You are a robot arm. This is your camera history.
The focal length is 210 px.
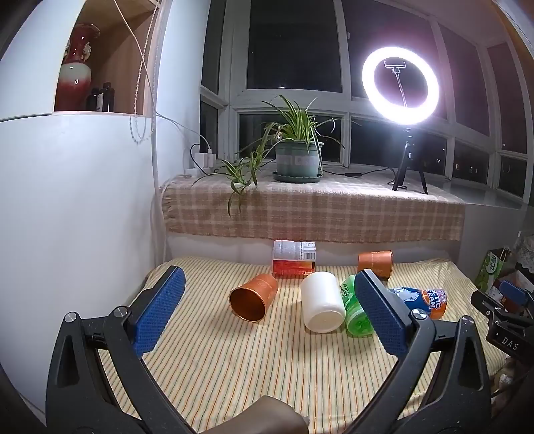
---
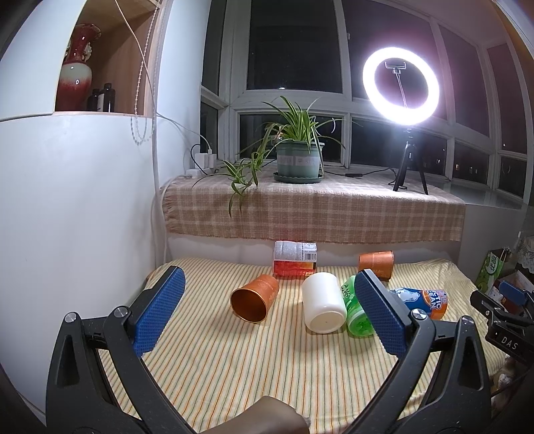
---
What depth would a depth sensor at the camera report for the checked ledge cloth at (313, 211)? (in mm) 486 millimetres
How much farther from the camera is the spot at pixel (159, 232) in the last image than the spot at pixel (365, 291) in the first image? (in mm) 435 millimetres
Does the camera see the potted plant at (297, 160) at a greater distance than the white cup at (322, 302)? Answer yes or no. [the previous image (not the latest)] yes
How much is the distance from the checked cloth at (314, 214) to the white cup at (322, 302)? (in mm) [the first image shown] 242 millimetres
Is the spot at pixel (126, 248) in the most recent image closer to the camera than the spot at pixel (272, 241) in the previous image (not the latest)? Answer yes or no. yes
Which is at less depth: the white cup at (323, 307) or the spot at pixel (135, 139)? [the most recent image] the white cup at (323, 307)
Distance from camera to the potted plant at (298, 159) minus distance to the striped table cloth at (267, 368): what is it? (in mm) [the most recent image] 311 millimetres
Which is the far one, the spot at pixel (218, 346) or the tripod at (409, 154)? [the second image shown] the tripod at (409, 154)
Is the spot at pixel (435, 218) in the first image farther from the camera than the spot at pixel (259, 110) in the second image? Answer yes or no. no
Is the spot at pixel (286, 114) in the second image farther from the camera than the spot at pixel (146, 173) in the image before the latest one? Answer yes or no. yes
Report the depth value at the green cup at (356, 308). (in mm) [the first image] 280 millimetres
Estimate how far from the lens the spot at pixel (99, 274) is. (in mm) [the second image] 300 millimetres
